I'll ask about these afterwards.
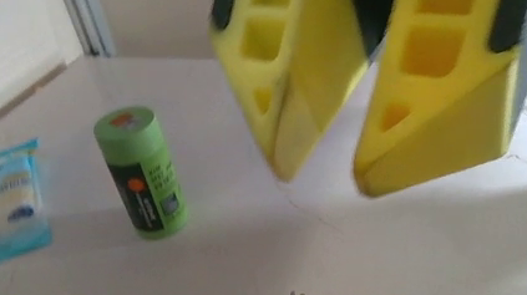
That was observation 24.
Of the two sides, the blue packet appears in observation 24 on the left.
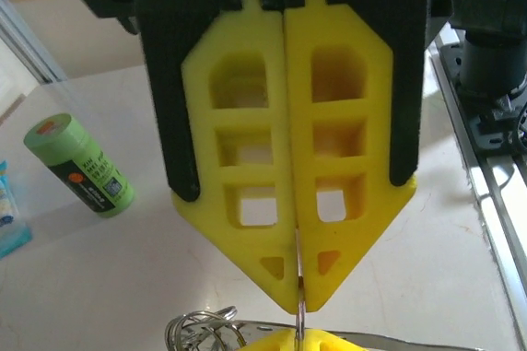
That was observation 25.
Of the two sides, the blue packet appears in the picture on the left.
